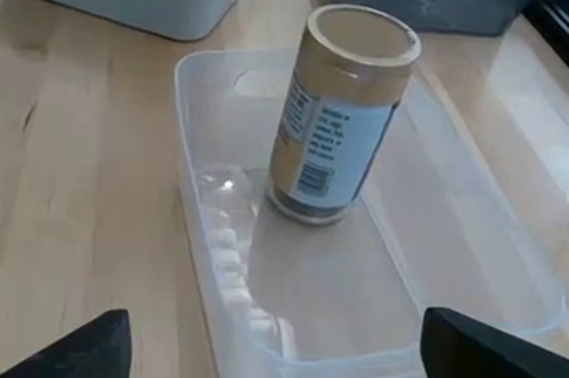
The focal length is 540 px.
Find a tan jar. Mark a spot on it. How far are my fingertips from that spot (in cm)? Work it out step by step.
Where the fingertips would meet: at (276, 340), depth ≈ 10.9 cm
Tan jar: at (359, 52), depth ≈ 26.9 cm
Ahead = object depth − fingertip depth = 26.9 − 10.9 = 16.0 cm
Right of the fingertips ≈ 5.7 cm
Down from the fingertips ≈ -11.7 cm
Total distance = √(ahead² + right² + down²) = √(16.0² + 5.7² + (-11.7)²) = 20.6 cm
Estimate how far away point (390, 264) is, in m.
0.325
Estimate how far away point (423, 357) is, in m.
0.109
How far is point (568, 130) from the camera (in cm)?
44.6
